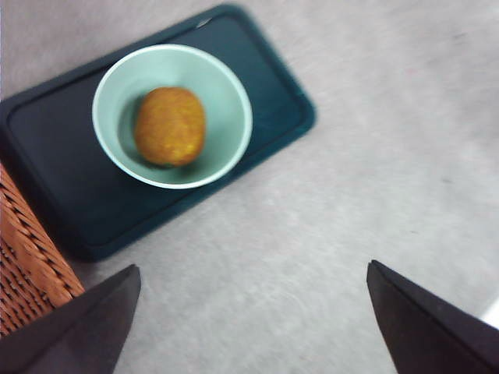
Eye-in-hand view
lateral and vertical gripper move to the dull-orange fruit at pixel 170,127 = Left by 7 centimetres, up by 2 centimetres.
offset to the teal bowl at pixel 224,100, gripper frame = Left by 3 centimetres, up by 3 centimetres, forward by 22 centimetres.
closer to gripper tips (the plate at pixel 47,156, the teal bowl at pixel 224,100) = The teal bowl.
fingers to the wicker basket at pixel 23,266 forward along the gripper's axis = 13 centimetres.
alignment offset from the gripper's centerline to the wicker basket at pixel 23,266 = Left by 18 centimetres, down by 8 centimetres.
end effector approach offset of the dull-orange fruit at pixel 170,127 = 18 centimetres.
